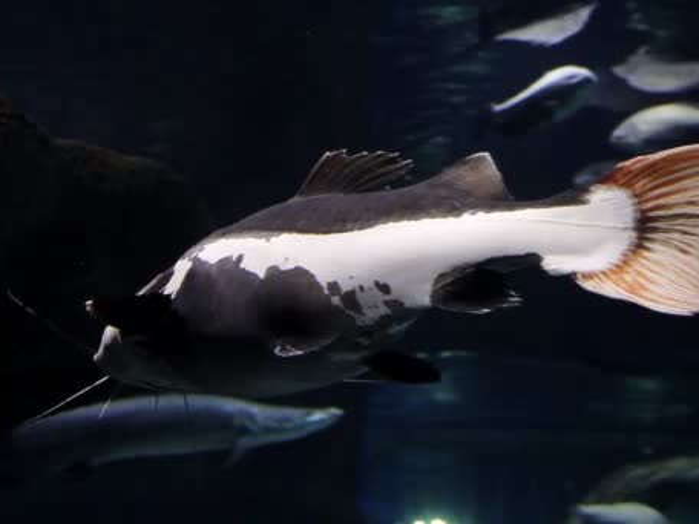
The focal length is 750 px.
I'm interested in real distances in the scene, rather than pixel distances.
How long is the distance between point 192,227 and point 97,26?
4513 millimetres

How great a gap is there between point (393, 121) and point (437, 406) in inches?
737

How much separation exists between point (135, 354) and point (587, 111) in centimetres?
897

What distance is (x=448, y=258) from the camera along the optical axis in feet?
5.35

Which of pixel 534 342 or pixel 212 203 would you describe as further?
pixel 534 342

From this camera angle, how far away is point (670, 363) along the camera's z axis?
17.5 m

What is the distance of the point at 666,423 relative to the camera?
28.3 metres

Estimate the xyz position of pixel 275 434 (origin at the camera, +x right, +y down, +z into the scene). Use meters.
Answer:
(-0.70, 1.63, 7.11)

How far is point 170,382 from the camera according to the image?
200cm

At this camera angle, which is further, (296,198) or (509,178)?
(509,178)

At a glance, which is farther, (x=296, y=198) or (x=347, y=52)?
(x=347, y=52)

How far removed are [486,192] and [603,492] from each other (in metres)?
12.3

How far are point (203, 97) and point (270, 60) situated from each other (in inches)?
39.7

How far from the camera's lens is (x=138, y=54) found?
9922 millimetres

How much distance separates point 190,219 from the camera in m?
6.84

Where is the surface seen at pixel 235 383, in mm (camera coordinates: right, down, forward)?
(-286, 306, 1887)

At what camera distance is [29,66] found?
1029 centimetres

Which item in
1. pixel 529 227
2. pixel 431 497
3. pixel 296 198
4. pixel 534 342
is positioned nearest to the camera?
pixel 529 227

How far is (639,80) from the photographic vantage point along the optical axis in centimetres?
788

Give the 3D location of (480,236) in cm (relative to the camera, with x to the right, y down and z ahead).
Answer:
(28, -5, 163)

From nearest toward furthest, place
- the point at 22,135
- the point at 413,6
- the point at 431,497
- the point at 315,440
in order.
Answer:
the point at 22,135 < the point at 413,6 < the point at 315,440 < the point at 431,497

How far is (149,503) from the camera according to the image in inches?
401

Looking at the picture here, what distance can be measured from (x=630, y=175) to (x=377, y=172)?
77 centimetres
